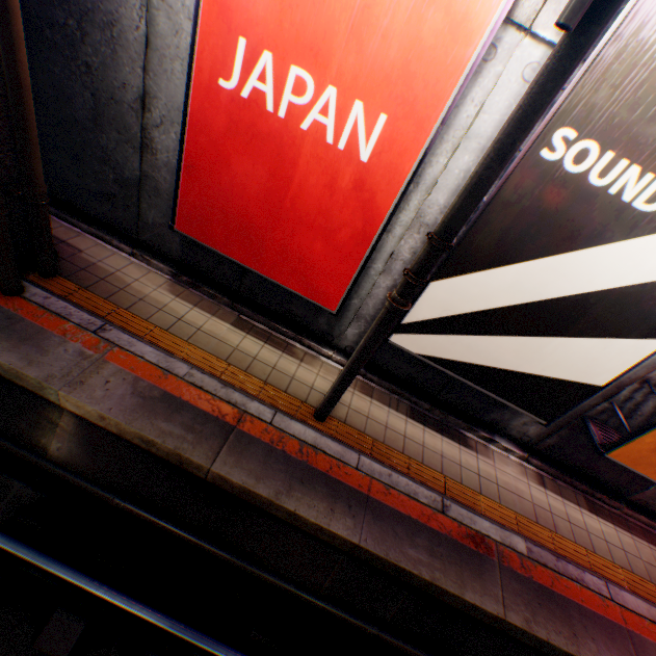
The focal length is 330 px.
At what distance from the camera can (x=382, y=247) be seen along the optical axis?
4.78 meters

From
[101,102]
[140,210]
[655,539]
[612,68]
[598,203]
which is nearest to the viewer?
[612,68]

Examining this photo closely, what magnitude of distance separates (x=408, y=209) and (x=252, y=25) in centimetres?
255

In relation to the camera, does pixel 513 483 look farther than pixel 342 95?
Yes

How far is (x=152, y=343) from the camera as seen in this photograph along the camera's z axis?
4843 mm

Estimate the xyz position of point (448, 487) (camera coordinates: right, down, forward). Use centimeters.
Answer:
(183, 242, 509)

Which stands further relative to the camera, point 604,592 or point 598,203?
point 604,592

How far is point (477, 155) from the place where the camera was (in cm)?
387

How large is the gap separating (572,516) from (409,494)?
10.6 ft

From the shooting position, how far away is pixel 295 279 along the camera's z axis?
4.66 meters

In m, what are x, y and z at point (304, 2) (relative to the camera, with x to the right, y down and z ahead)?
(-0.22, -2.96, 3.01)

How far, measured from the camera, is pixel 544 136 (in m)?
3.09

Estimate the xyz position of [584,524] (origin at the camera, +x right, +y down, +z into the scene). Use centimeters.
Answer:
(433, 331, 565)

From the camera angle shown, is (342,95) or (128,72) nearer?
(342,95)

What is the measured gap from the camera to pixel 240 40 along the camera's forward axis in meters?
3.29

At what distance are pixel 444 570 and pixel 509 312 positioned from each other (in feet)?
10.9

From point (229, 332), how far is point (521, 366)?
14.5 feet

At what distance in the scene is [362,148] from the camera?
11.6 feet

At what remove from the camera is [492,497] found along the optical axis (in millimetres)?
5283

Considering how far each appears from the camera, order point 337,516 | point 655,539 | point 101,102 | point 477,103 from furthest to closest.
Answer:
point 655,539
point 101,102
point 337,516
point 477,103

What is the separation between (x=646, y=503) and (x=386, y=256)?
666 cm

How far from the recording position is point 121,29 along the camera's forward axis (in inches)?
162

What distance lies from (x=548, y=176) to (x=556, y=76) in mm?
1164
